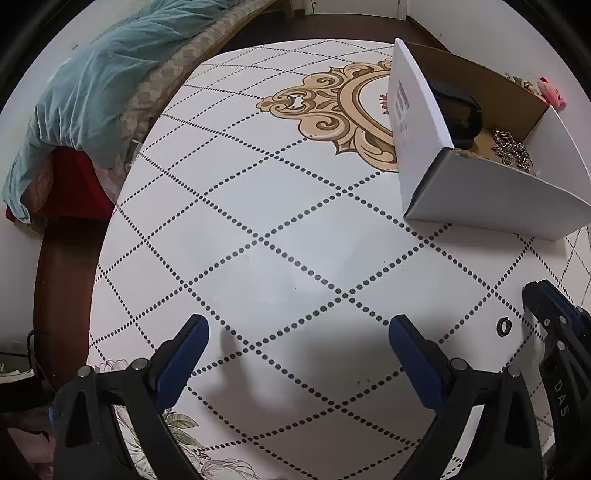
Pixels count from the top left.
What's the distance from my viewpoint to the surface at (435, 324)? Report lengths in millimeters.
114 millimeters
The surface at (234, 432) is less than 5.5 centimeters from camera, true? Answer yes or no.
No
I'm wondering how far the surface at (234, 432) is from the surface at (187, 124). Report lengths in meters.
0.279 meters
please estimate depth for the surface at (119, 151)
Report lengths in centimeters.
26.2 centimeters
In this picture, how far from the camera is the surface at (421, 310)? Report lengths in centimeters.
11.8 centimeters
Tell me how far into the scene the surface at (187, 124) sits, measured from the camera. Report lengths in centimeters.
19.4 centimeters
